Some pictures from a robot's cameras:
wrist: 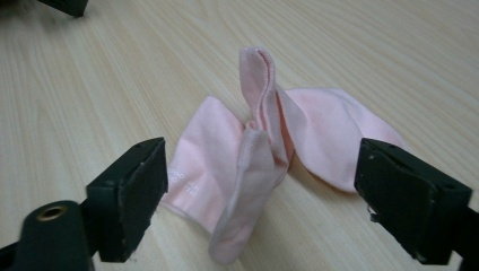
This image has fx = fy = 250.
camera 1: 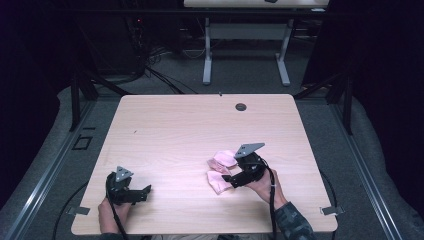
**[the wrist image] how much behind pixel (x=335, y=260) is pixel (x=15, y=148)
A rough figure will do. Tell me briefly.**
The gap is 42 millimeters.

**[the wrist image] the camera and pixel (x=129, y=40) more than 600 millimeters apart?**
No.

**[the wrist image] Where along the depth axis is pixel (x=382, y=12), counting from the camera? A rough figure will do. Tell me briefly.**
It's 251 millimeters away.

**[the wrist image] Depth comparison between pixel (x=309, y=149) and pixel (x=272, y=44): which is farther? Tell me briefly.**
Pixel (x=272, y=44).

